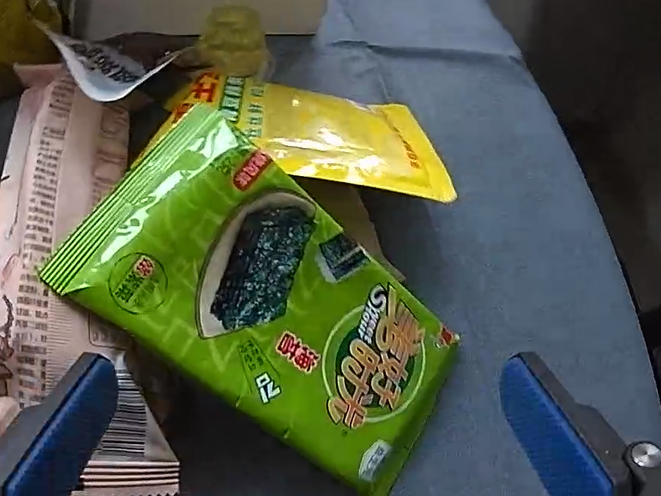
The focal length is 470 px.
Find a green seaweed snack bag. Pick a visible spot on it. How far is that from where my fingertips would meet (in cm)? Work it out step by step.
Where the fingertips would meet: pixel (312, 344), depth ≈ 13.1 cm
Green seaweed snack bag: pixel (209, 256), depth ≈ 13.8 cm
Ahead = object depth - fingertip depth = 13.8 - 13.1 = 0.7 cm
Right of the fingertips ≈ -3.1 cm
Down from the fingertips ≈ -2.5 cm
Straight-line distance = sqrt(ahead^2 + right^2 + down^2) = sqrt(0.7^2 + (-3.1)^2 + (-2.5)^2) = 4.0 cm
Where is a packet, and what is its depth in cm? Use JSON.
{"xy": [322, 137], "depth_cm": 18.6}
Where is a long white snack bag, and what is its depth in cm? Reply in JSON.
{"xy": [66, 157], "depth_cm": 14.7}
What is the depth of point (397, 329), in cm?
16.3
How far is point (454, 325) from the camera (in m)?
0.202
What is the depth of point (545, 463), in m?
0.082
